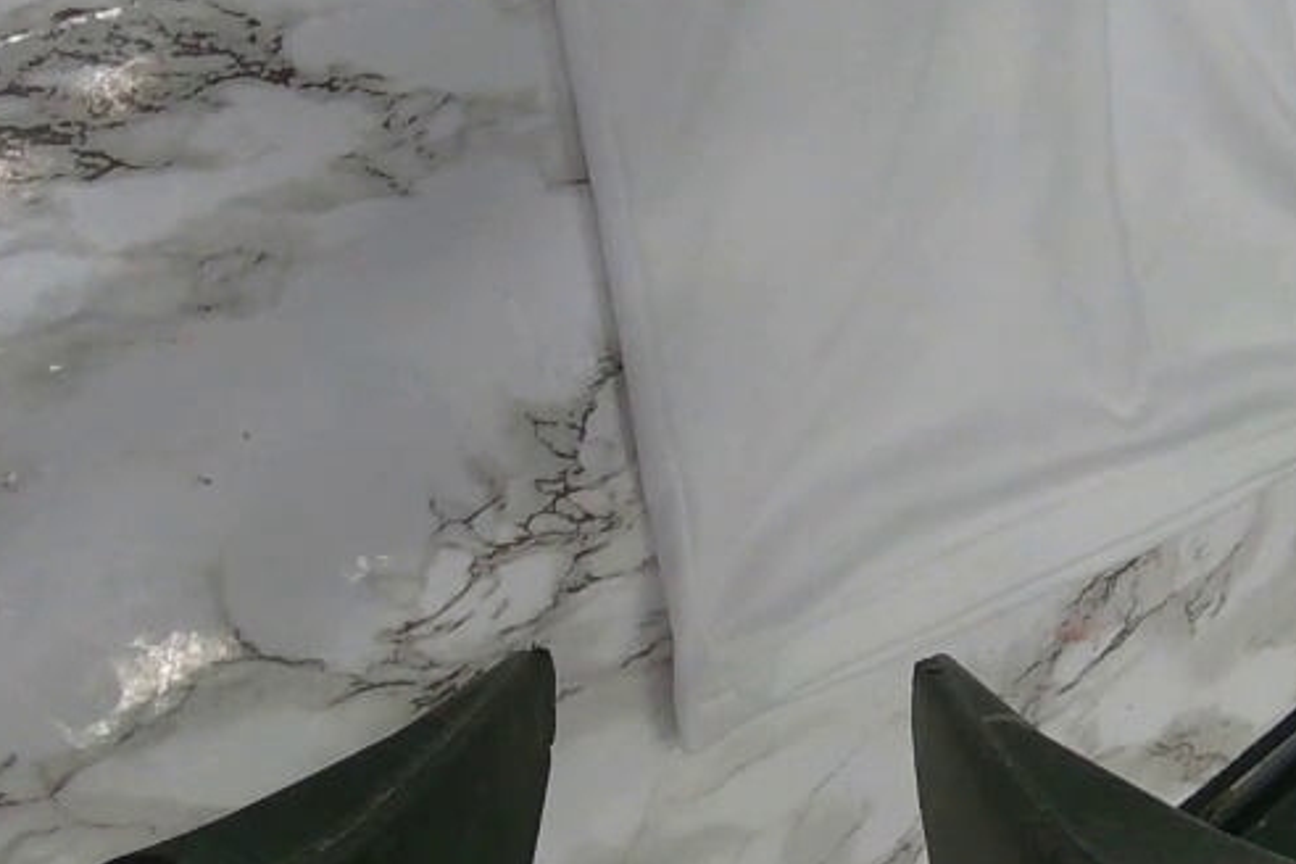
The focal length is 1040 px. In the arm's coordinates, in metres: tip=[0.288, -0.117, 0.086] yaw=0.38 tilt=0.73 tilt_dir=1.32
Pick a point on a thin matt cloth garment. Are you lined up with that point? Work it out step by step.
Thin matt cloth garment: pixel (1033, 219)
Spot straight below the gripper: (577, 546)
Offset right in the picture ≈ 0.110 m
Offset up in the picture ≈ 0.063 m
Picture right, in the arm's axes = (cos(yaw), sin(yaw)) = (cos(0.38), sin(0.38)) = (0.929, 0.371)
Picture up, in the arm's axes = (-sin(yaw), cos(yaw)) = (-0.371, 0.929)
Move = offset right * picture right + offset up * picture up = 0.110 * (0.929, 0.371) + 0.063 * (-0.371, 0.929) = (0.079, 0.099) m
Target = tip + move = (0.288, -0.117) + (0.079, 0.099) = (0.367, -0.018) m
Length of the move = sqrt(0.079^2 + 0.099^2) = 0.127 m
Lined up (within 0.02 m)? 0.127 >= 0.02, so no
